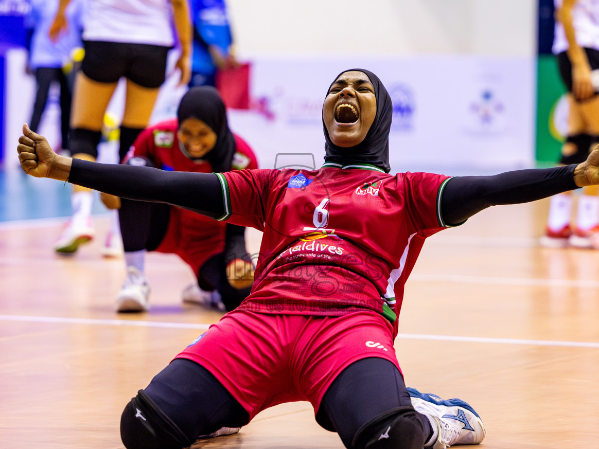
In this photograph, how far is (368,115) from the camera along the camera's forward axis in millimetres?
6094

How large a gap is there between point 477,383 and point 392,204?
1.31 metres

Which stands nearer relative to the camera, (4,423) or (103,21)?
(4,423)

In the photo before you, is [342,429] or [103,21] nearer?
[342,429]

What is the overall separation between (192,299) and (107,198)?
34.6 inches

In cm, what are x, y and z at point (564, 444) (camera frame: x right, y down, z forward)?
(66, 54, 569)

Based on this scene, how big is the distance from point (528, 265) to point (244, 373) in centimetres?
775

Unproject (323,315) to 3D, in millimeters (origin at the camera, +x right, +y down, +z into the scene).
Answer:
(60, 229, 5780)

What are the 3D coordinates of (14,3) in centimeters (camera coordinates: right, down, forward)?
(-433, -336, 3490)

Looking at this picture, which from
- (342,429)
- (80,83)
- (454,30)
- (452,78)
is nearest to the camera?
(342,429)

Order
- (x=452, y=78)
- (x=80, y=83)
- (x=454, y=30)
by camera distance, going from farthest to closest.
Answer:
(x=454, y=30) > (x=452, y=78) > (x=80, y=83)

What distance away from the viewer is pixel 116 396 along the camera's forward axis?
674 centimetres

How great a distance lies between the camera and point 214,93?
985cm

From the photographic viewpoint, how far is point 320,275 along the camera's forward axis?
19.2 feet

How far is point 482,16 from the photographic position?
37.3m

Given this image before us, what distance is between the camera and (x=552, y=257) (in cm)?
1402

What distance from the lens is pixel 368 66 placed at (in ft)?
97.8

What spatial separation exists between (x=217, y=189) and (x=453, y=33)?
3170 cm

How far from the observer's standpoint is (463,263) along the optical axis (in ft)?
44.1

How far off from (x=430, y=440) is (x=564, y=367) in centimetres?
217

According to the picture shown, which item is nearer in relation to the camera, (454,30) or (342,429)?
(342,429)

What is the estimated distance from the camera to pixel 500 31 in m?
37.1

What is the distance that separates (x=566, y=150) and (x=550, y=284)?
4.40m
